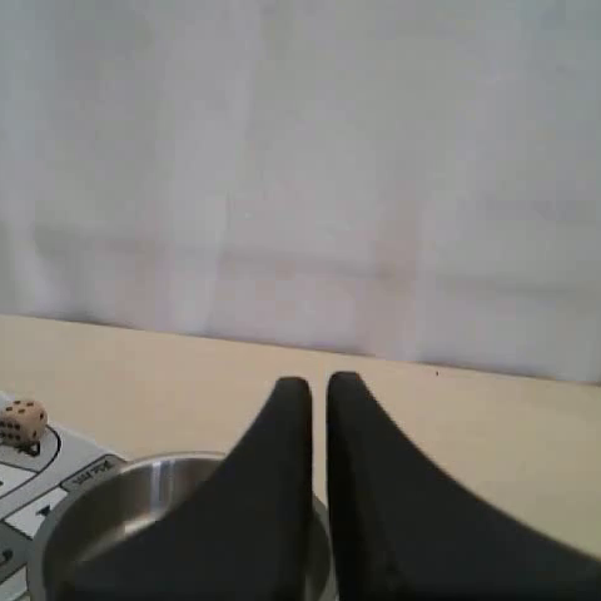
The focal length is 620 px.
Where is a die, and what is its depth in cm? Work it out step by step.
Location: (24, 418)
Edge pixels: (21, 400), (21, 445)
Size in the image = 445 − 400 = 45 px
Physical size ≈ 3.6 cm
Depth = focal length × physical size / size in the image = 620 × 3.6 / 45 = 49.6 cm
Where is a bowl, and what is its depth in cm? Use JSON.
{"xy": [143, 488], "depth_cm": 43.3}
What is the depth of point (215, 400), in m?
0.609
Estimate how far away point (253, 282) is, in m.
0.724
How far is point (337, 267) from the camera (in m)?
0.710
